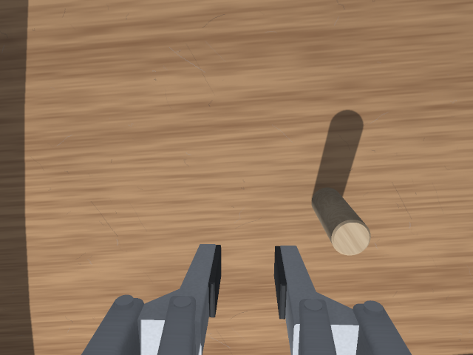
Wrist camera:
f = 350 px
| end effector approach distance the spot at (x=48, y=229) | 13.9 cm |
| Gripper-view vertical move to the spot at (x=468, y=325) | down |
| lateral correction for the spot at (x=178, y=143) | left: 5.3 cm |
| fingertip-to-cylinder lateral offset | right: 5.5 cm |
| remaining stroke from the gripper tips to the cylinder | 7.7 cm |
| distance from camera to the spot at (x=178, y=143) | 26.3 cm |
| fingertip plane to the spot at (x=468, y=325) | 14.3 cm |
